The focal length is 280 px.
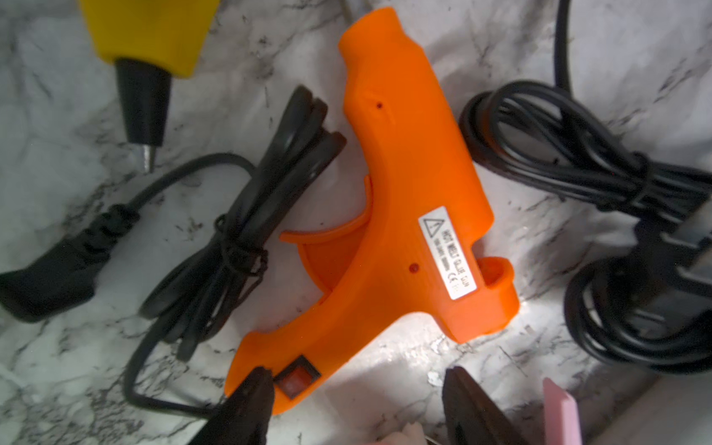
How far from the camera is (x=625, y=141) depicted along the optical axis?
97 mm

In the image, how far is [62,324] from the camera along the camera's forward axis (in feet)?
0.35

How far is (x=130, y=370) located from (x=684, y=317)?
18.8cm

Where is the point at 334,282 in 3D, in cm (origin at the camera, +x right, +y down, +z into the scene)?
(-0.8, 2.0, 10.2)

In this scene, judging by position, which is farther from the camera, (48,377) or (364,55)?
(48,377)

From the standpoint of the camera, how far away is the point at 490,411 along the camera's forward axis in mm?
73

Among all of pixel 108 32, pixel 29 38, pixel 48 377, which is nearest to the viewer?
pixel 108 32

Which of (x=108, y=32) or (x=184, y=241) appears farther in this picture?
(x=184, y=241)

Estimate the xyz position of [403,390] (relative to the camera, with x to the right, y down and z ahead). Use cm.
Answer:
(1.9, 6.4, 11.6)

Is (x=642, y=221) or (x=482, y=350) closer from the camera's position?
(x=642, y=221)

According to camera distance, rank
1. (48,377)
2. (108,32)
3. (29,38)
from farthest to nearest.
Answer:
(48,377) > (29,38) > (108,32)

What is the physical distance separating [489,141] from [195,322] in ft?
0.37

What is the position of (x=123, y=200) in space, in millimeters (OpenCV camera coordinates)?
(-81, -7, 97)

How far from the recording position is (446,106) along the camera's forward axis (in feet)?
0.25

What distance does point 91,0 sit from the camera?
6.2 centimetres

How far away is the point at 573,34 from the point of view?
0.09 m

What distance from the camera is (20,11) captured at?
8.3 centimetres

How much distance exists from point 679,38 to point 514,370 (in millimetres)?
120

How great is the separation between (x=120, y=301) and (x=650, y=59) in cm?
19.9

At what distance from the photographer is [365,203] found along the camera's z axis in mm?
98

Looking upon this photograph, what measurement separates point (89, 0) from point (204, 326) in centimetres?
9.0

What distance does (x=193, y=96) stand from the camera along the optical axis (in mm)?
90

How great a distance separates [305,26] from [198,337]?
10.5 centimetres
